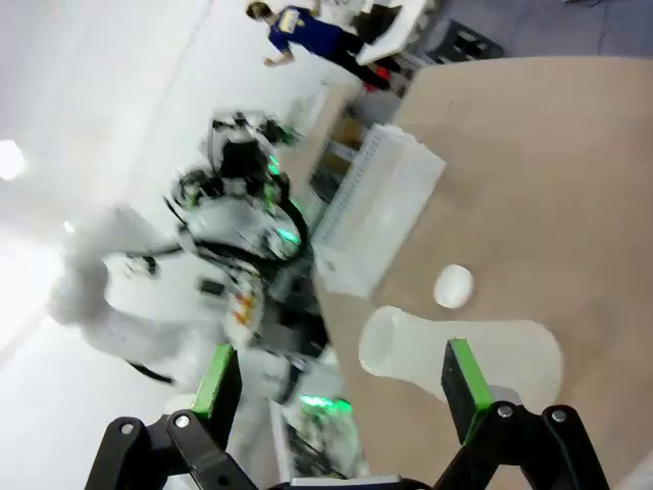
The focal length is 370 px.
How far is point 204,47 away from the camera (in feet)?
11.949

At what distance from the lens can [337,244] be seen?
792 mm

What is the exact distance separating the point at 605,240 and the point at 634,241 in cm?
3.1

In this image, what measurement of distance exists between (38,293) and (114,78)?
2.594 m

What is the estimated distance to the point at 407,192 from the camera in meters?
0.563

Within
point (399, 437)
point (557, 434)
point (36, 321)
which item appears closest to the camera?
point (557, 434)

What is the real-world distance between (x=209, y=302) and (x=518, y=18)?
414.5 centimetres

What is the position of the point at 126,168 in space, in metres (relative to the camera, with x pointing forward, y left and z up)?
(3.957, 2.443, 0.979)

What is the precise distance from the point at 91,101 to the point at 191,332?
14.048 feet

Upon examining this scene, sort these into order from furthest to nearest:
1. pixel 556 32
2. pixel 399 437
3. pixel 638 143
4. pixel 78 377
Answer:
1. pixel 78 377
2. pixel 556 32
3. pixel 399 437
4. pixel 638 143

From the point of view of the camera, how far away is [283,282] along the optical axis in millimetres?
1892

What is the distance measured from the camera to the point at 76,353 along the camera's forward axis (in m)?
2.395

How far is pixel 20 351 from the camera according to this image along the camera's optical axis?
2.036 metres

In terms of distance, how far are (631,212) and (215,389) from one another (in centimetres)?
33.5

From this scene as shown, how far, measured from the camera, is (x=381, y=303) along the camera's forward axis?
591 millimetres

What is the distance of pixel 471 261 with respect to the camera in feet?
1.405

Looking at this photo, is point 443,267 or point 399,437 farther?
point 443,267

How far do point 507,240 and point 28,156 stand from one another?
5.344m

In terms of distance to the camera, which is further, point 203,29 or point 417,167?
point 203,29

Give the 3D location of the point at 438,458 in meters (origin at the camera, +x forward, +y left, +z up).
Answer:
(0.345, -0.119, -0.226)

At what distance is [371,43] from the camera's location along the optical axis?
51.66 inches

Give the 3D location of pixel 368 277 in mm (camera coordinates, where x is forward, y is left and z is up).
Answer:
(625, -69, -46)

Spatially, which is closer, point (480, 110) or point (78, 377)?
point (480, 110)
